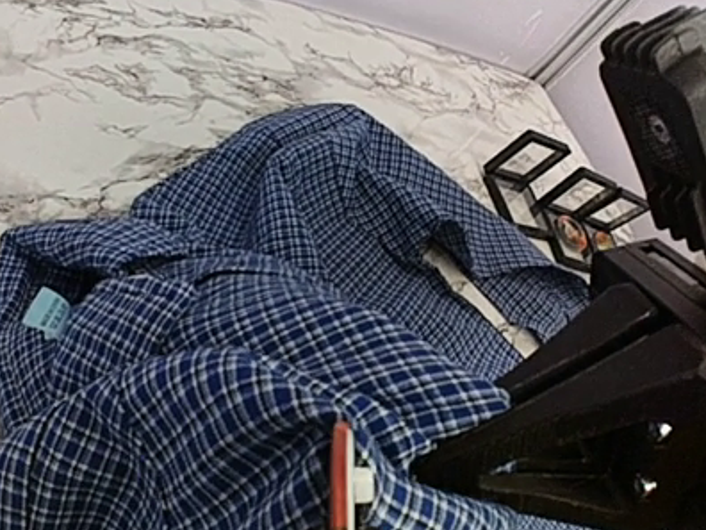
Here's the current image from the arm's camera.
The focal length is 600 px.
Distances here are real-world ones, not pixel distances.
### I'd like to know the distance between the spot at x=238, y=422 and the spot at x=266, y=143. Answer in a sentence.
As the crow flies, the spot at x=238, y=422 to the spot at x=266, y=143 is 298mm.

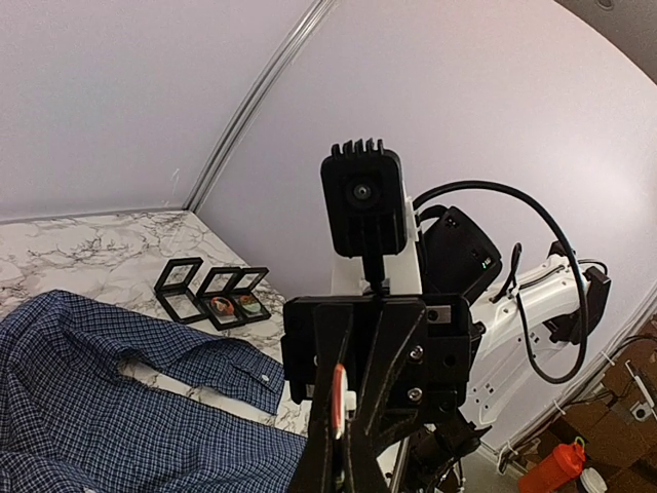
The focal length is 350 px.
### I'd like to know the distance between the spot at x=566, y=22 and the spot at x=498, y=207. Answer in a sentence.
As the crow flies, the spot at x=566, y=22 to the spot at x=498, y=207 is 466mm.

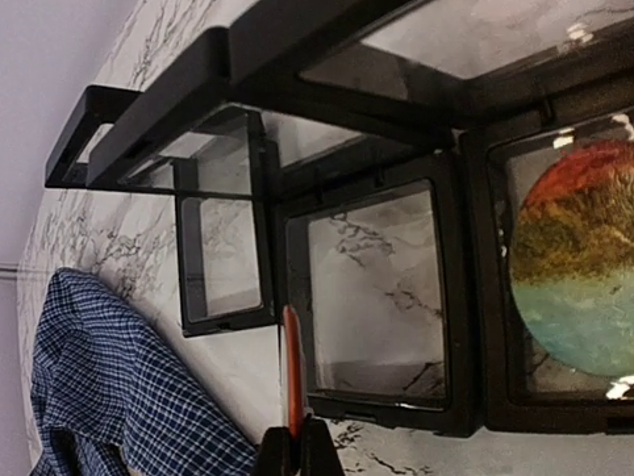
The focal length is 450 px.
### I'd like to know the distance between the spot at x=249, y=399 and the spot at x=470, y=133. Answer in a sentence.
As the crow flies, the spot at x=249, y=399 to the spot at x=470, y=133 is 130mm.

